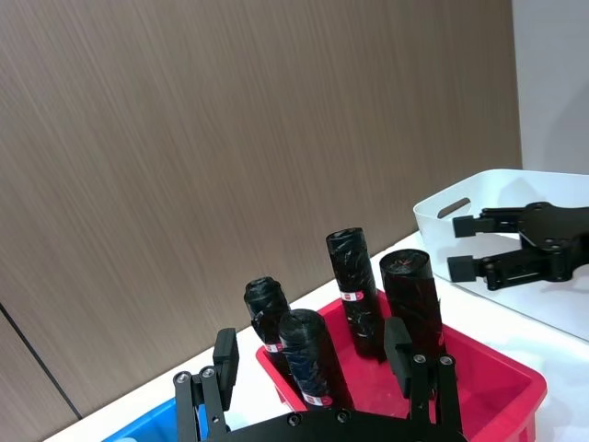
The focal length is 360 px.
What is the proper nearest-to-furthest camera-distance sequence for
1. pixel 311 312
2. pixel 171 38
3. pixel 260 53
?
pixel 311 312 → pixel 171 38 → pixel 260 53

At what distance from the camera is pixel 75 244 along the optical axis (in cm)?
47.4

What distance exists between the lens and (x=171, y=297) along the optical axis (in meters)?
0.54

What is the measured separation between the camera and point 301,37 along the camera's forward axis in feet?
1.83

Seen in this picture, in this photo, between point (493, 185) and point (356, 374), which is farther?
point (493, 185)

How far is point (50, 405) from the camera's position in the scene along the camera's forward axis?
0.49 m

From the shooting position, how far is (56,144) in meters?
0.45

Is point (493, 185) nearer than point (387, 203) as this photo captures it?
Yes

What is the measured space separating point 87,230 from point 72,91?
0.18 meters

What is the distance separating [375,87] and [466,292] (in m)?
0.37

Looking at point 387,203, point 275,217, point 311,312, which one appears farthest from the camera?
point 387,203

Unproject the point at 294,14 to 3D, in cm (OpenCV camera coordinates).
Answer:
(-0.2, -30.6, 54.6)

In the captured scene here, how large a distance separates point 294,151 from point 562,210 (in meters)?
0.39

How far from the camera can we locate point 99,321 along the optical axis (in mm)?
503

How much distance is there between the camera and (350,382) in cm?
43.5

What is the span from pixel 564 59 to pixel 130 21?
0.78m

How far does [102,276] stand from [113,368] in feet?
0.46

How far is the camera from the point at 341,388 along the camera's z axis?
317 millimetres

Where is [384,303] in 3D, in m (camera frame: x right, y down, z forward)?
(0.111, 0.109, 0.453)

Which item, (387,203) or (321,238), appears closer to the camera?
(321,238)

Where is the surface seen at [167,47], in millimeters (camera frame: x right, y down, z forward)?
(-171, -225, 480)

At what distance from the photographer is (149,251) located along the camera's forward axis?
0.52 metres

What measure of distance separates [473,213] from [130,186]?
0.55 m
